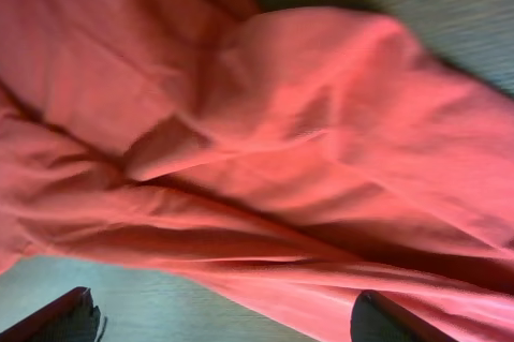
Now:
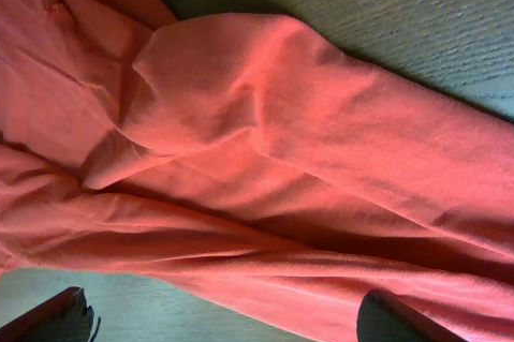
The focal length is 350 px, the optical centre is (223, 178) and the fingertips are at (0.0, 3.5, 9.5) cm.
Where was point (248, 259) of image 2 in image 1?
[299, 266]
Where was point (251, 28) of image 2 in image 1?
[349, 25]
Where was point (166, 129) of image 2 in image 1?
[246, 123]
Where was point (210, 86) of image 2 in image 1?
[299, 82]
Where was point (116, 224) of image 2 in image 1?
[159, 219]
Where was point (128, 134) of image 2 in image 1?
[201, 126]
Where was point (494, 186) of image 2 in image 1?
out of view
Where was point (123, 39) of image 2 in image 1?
[199, 24]
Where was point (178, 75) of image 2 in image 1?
[270, 68]
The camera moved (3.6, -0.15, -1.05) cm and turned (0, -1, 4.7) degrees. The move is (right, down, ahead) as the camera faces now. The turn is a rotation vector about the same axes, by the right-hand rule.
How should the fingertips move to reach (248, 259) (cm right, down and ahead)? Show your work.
In image 1: (299, 266)
Lens distortion: small
Corrected for the turn = (299, 266) rotated by (0, 1, -4.7) degrees = (312, 260)
Parallax in x = 312 − 248 = 64 px
Pixels from centre = 312 − 223 = 89 px
Depth = (focal length × move right − pixels from centre × move ahead) ÷ parallax = (350 × 3.6 − 89 × (-1.05)) ÷ 64 = (1260 − (-93.45)) ÷ 64 = 1353.45 ÷ 64 = 21.1 cm
Right of the camera = (x − centre x) × depth ÷ focal length = (248 − 223) × 21.1 ÷ 350 = 1.5 cm
Down from the camera = (y − centre y) × depth ÷ focal length = (259 − 178) × 21.1 ÷ 350 = 4.9 cm
Offset = (right, down, depth) − fingertips = (1.5, 4.9, 21.1) − (0.0, 3.5, 9.5) = (1.5, 1.4, 11.6) cm
Would closing now pinch that exact spot? no
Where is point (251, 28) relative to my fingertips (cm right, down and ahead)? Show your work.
In image 1: (349, 25)
Lens distortion: small
Corrected for the turn = (349, 25) rotated by (0, 1, -4.7) degrees = (343, 14)
Parallax in x = 343 − 251 = 92 px
Pixels from centre = 343 − 223 = 120 px
Depth = (focal length × move right − pixels from centre × move ahead) ÷ parallax = (350 × 3.6 − 120 × (-1.05)) ÷ 92 = (1260 − (-126)) ÷ 92 = 1386 ÷ 92 = 15.1 cm
Right of the camera = (x − centre x) × depth ÷ focal length = (251 − 223) × 15.1 ÷ 350 = 1.2 cm
Down from the camera = (y − centre y) × depth ÷ focal length = (28 − 178) × 15.1 ÷ 350 = -6.5 cm
Offset = (right, down, depth) − fingertips = (1.2, -6.5, 15.1) − (0.0, 3.5, 9.5) = (1.2, -10.0, 5.6) cm
Would closing now pinch that exact spot? no
